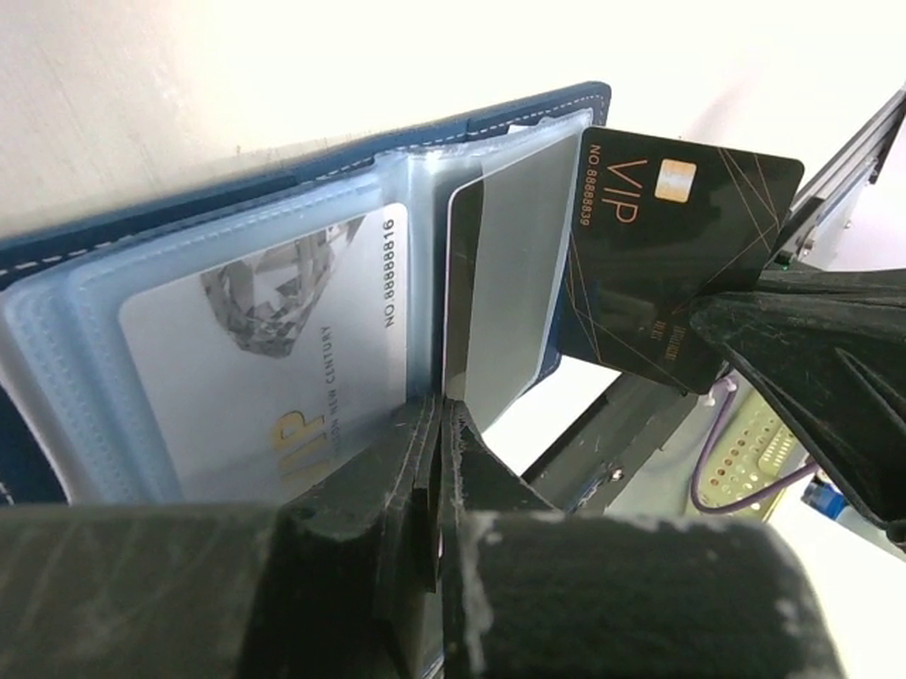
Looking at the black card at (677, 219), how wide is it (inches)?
2.1 in.
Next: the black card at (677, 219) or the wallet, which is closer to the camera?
The wallet.
